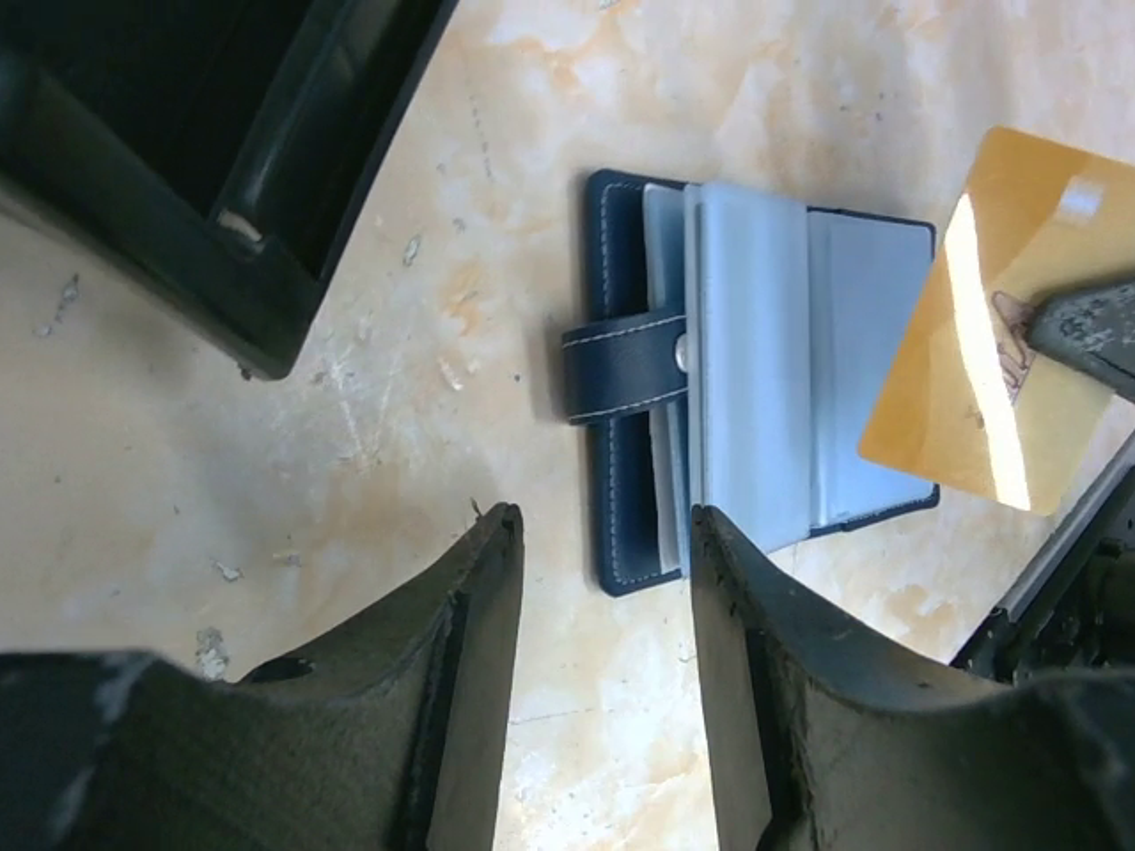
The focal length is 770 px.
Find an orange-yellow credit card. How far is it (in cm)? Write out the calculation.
Location: (1070, 220)
Endpoints: (968, 491), (1101, 158)
Apparent size = sqrt((1101 - 968)^2 + (491 - 158)^2) = 359 px
Real size ≈ 8.4 cm
Depth = focal length * real size / apparent size = 770 * 8.4 / 359 = 18.0 cm
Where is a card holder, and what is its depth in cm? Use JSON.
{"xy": [751, 288], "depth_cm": 19.4}
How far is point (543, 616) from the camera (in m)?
0.183
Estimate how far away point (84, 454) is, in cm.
12.4
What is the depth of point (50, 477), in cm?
12.1
